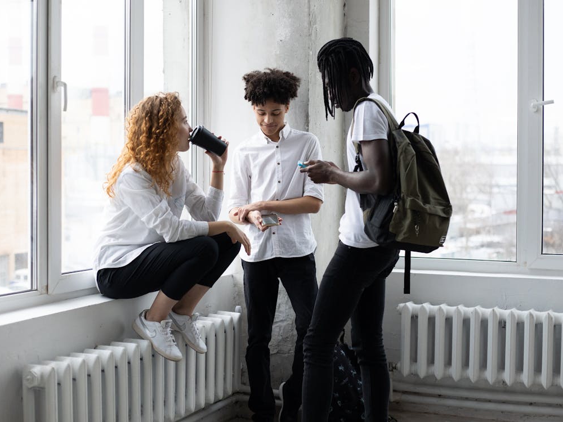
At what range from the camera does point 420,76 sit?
9.89 ft

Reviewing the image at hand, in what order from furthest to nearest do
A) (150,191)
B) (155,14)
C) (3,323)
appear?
(155,14)
(150,191)
(3,323)

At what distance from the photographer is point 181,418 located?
95.0 inches

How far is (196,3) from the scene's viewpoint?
2.86 metres

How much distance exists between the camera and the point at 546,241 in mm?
2823

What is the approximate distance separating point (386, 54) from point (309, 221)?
111cm

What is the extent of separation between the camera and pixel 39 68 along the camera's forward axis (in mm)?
2005

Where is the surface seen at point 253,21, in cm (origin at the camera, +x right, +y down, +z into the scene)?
(-13, -84, 276)

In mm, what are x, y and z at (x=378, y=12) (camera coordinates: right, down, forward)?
(472, -969, 3037)

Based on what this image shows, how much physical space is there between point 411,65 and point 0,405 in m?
2.29

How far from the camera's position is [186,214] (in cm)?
283

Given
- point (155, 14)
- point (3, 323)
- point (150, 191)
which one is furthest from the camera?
point (155, 14)

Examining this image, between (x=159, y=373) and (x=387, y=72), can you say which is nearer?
(x=159, y=373)

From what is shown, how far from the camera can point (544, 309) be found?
2.72 meters

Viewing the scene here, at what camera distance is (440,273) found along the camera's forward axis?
2.87m

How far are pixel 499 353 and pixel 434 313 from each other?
335 mm

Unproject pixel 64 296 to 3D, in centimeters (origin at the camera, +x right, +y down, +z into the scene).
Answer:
(-74, 29, 213)

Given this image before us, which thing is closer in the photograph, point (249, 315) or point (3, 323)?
point (3, 323)

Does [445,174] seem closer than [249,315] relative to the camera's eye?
No

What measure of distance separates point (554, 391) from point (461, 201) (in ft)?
3.07

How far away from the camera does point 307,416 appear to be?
1.95 meters

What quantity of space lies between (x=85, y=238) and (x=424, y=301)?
1541 millimetres

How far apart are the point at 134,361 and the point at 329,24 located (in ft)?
5.47
